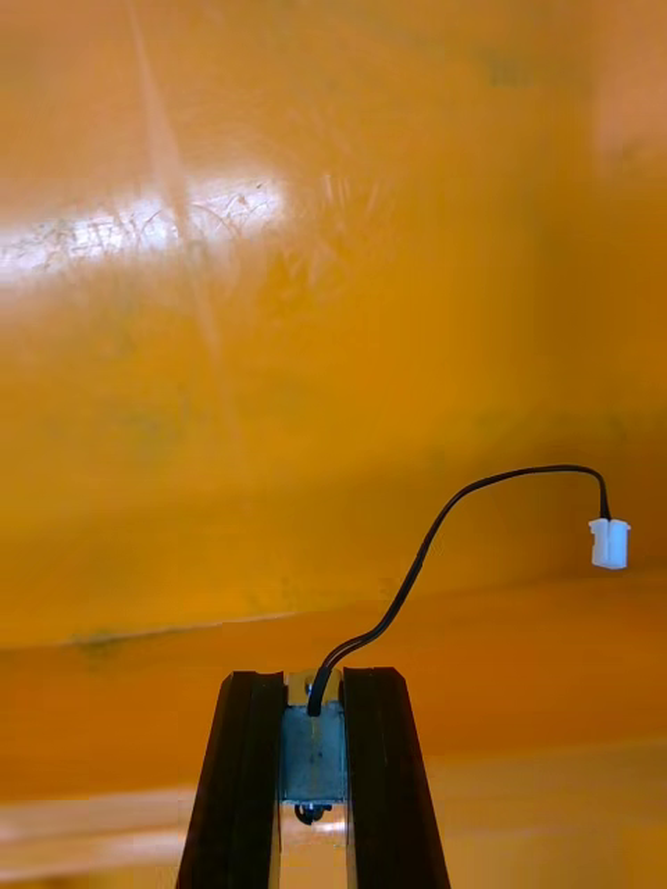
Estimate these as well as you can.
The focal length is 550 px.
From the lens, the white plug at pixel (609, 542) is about 195 mm away.
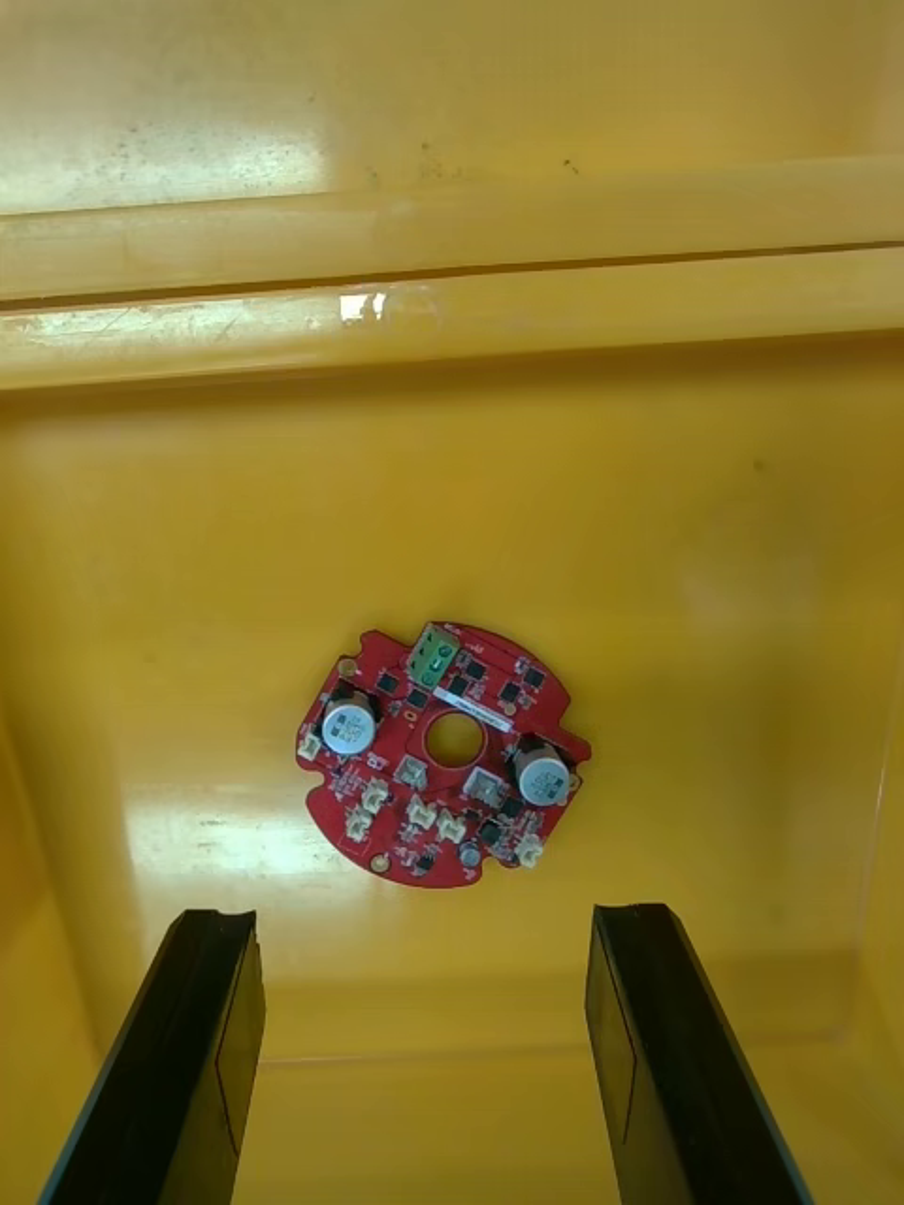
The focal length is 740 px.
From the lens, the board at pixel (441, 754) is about 244 mm away.
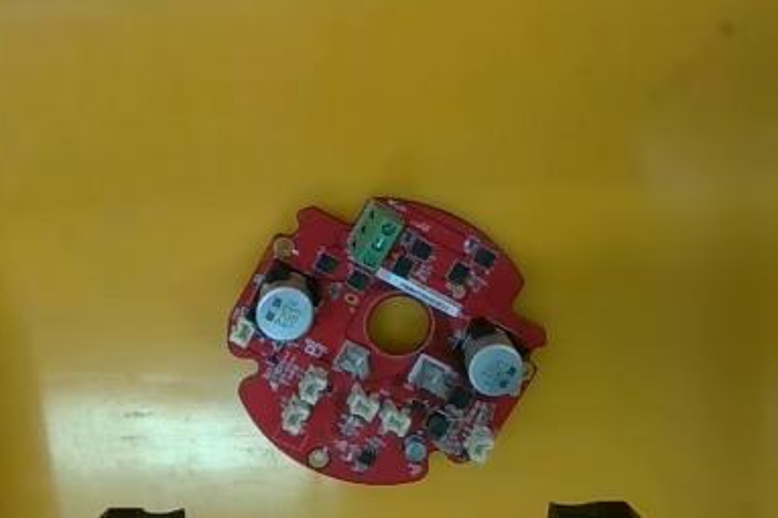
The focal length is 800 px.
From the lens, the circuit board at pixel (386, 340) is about 243 mm away.
